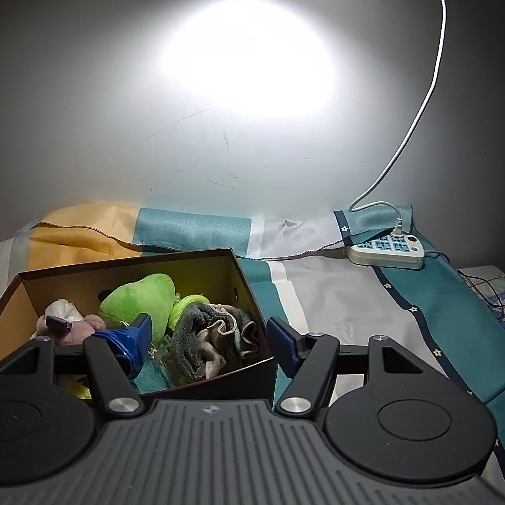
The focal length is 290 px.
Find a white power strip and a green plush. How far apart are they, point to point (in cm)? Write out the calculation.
White power strip: at (403, 252), depth: about 49.7 cm
Green plush: at (152, 296), depth: about 33.1 cm
Difference in the image plane: about 45.3 cm
Depth difference = 49.7 - 33.1 = 16.6 cm
Distance = sqrt(difference in the image plane^2 + depth difference^2) = sqrt(45.3^2 + 16.6^2) = 48.2 cm
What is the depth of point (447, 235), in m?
0.647
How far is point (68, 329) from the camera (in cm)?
21.0
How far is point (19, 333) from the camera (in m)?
0.336
